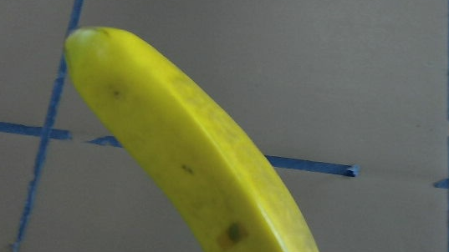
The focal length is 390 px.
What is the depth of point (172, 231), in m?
0.36
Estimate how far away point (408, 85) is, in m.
0.39
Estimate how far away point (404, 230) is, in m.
0.35
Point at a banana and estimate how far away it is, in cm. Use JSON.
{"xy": [239, 209], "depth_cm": 11.1}
